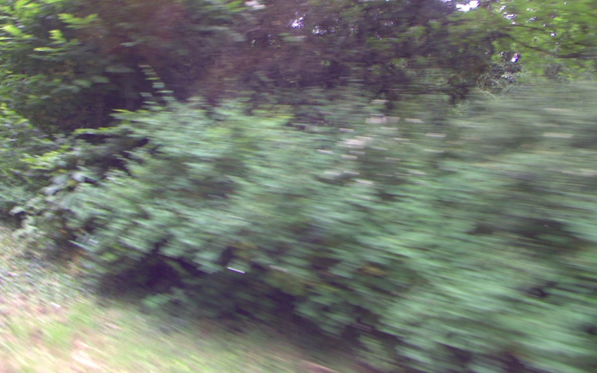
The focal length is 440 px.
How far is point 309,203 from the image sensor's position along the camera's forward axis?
3083 mm

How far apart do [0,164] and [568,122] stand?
610 cm

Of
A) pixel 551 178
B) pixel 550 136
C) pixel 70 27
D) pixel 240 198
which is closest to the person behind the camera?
pixel 551 178

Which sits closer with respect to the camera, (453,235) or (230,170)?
(453,235)

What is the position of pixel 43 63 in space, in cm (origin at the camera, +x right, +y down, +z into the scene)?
(-290, -135, 472)

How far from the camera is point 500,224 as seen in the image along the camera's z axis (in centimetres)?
296

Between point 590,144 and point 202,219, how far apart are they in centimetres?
243

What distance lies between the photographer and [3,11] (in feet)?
16.5

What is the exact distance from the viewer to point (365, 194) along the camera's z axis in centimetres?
335

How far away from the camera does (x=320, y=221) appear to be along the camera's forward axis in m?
2.83

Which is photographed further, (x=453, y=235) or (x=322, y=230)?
(x=453, y=235)

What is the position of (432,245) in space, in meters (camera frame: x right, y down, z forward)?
(0.81, 0.34, 2.85)

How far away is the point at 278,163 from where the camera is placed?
321 cm

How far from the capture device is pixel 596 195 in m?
2.51

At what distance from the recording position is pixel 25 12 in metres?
4.98

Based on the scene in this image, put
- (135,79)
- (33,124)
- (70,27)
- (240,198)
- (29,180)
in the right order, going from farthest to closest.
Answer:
(135,79) → (33,124) → (29,180) → (70,27) → (240,198)

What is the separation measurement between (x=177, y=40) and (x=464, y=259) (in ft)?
11.3

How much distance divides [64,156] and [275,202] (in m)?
2.60

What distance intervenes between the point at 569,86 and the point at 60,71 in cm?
522

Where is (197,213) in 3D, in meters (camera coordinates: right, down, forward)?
(-0.75, 0.19, 3.19)

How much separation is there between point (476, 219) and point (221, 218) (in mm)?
1719

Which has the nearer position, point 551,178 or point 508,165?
point 551,178

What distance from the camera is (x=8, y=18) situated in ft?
14.2
